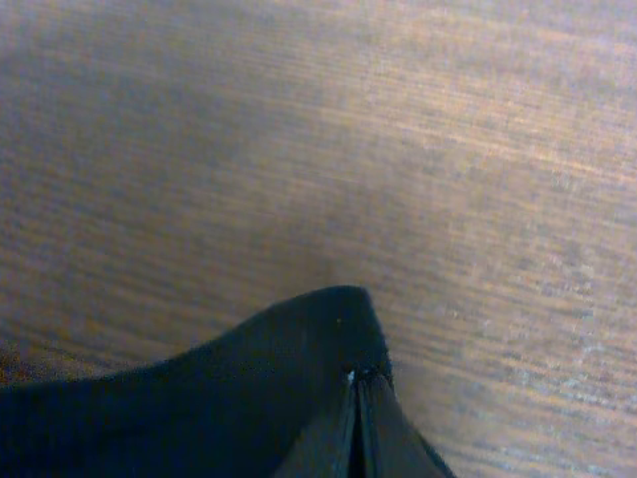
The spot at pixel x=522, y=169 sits 5.2 in from the camera.
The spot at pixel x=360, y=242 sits 4.9 in from the camera.
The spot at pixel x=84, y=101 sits 5.8 in from the camera.
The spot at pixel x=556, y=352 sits 4.4 in from the camera.
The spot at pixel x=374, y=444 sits 2.4 in from the camera.
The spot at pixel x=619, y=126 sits 5.4 in from the camera.
